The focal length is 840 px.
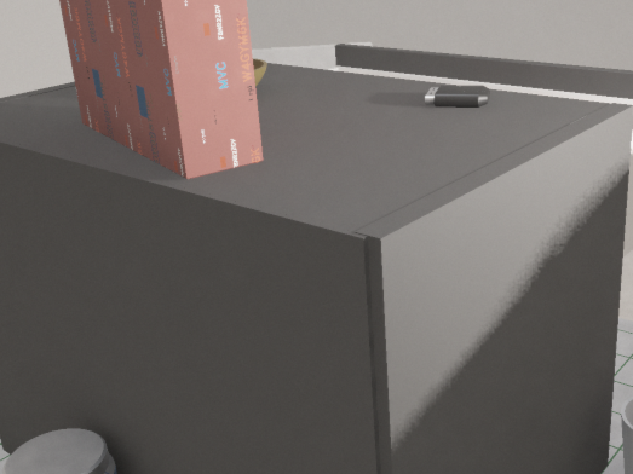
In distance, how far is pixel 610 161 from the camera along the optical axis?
1.999 feet

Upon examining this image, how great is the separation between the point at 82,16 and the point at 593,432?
0.520m

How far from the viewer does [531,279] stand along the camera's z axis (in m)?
0.551

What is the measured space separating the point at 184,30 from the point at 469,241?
0.674 ft

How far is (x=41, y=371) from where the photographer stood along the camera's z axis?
73.1 cm

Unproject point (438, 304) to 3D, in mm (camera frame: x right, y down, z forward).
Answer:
(69, 38, 469)

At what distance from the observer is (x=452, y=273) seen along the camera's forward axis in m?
0.473

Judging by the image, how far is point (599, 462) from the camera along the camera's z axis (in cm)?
72.8

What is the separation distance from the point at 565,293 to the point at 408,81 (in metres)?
0.254

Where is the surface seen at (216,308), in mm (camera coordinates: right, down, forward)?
(-62, 44, 526)

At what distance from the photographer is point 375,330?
0.440 m

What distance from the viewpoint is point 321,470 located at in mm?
508

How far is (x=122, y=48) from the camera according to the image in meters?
0.559

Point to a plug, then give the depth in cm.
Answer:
(458, 96), 64.5 cm

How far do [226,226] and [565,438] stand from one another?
0.341 m
